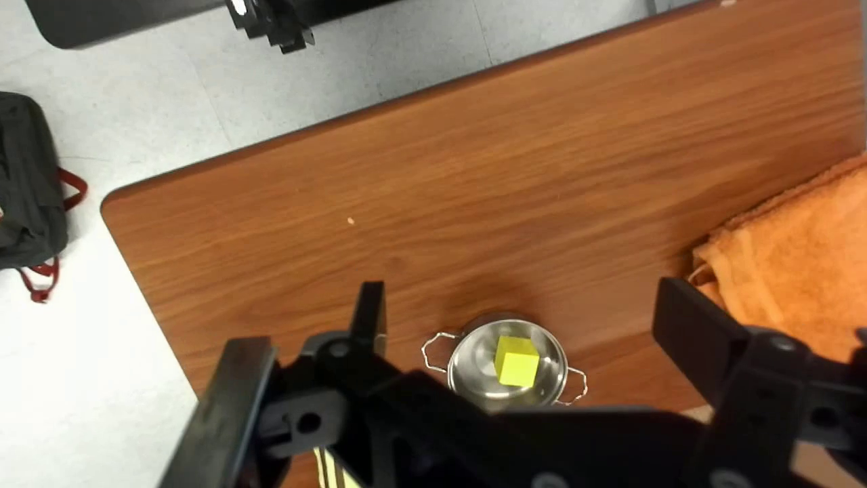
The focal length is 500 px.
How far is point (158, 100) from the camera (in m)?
1.103
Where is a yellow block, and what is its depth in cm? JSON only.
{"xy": [517, 362], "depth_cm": 42.0}
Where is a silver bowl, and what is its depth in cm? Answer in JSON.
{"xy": [471, 364], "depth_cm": 44.9}
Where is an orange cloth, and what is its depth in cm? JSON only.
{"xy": [806, 257], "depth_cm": 39.3}
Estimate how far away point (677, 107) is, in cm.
38.7
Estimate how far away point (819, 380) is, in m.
0.110
